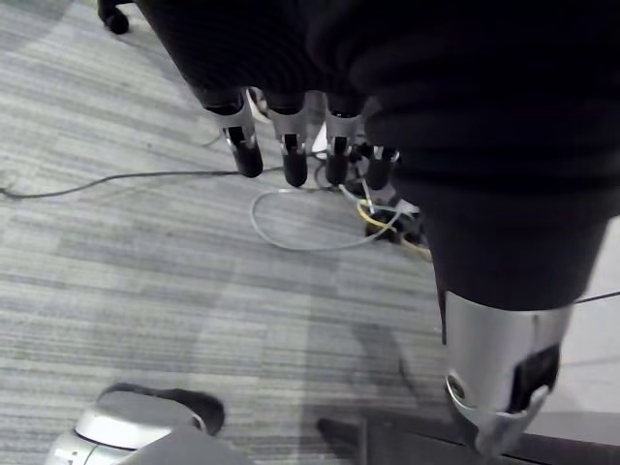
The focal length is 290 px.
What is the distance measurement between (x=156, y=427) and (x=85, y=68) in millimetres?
841

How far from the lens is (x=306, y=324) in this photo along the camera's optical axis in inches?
25.31

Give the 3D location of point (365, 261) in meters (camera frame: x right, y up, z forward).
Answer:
(0.120, -0.052, 0.765)

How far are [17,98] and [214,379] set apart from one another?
2.367 feet

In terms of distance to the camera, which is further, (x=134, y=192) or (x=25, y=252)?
(x=134, y=192)

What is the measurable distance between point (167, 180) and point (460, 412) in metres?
0.718

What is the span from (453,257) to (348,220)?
730 millimetres

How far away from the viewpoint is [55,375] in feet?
1.522

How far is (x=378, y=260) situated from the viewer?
78.1 centimetres

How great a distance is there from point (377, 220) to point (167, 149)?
0.551 m

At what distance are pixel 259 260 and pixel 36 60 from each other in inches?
27.21

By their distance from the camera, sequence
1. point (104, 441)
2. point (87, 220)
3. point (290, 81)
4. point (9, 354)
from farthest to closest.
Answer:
1. point (87, 220)
2. point (9, 354)
3. point (104, 441)
4. point (290, 81)

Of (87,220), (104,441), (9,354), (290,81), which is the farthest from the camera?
(87,220)

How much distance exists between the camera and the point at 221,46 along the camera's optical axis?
0.259ft

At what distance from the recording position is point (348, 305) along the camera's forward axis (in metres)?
0.696

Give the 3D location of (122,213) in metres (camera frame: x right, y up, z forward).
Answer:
(-0.403, 0.057, 0.600)

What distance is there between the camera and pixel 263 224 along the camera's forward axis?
0.704 metres

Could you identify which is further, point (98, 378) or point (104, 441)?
point (98, 378)

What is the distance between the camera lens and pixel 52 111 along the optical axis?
63.3cm

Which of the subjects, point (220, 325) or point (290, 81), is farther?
point (220, 325)

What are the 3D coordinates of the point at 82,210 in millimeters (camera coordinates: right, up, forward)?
(-464, 60, 574)

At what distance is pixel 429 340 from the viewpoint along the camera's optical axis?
74.6 cm

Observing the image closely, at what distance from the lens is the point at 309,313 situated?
2.152 feet
